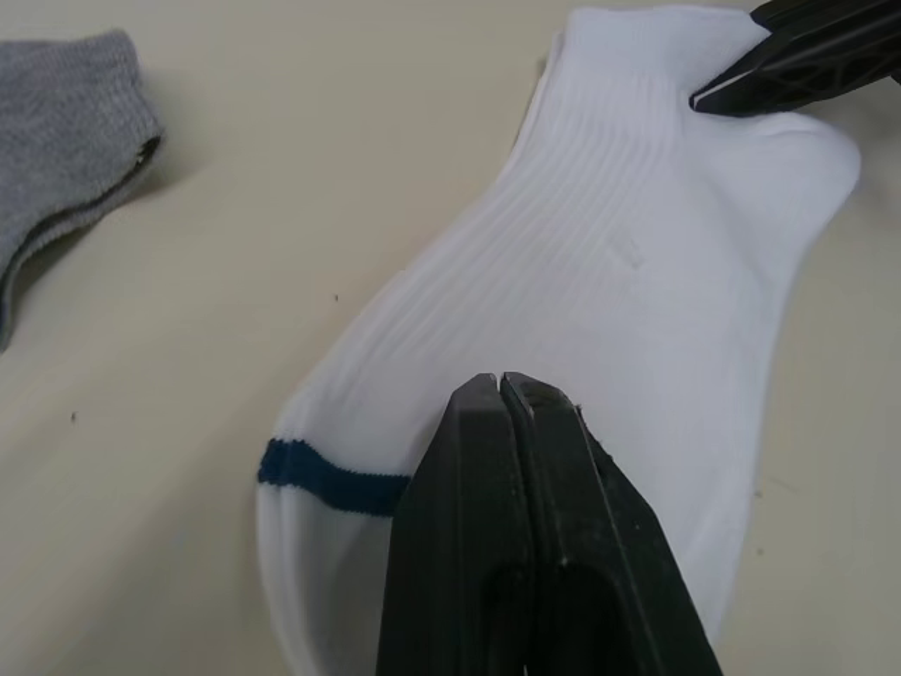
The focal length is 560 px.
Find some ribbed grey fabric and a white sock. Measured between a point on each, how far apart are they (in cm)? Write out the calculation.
Ribbed grey fabric: pixel (79, 126), depth ≈ 11.9 cm
White sock: pixel (621, 271), depth ≈ 12.9 cm
Offset in the image plane ≈ 12.4 cm
Depth offset = 12.9 - 11.9 = 1.0 cm
Total distance = √(offset in the image plane² + depth offset²) = √(12.4² + 1.0²) = 12.4 cm
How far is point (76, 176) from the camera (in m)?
0.121
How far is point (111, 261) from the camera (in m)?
0.123
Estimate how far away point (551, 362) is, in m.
0.110
